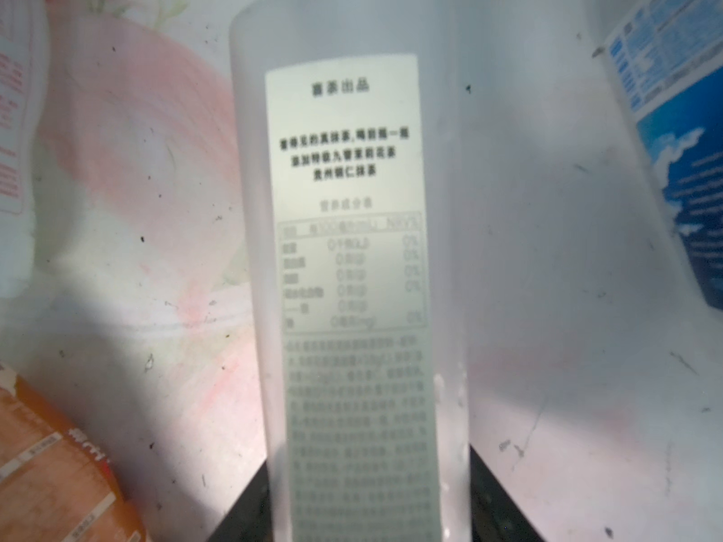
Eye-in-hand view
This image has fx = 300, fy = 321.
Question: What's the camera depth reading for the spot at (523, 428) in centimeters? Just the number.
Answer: 11.5

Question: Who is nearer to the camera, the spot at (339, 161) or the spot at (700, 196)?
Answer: spot at (339, 161)

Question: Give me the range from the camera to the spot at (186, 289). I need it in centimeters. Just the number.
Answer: 13.7

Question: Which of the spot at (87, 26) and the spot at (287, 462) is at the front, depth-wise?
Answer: spot at (287, 462)

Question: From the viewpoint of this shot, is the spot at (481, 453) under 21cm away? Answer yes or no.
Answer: yes

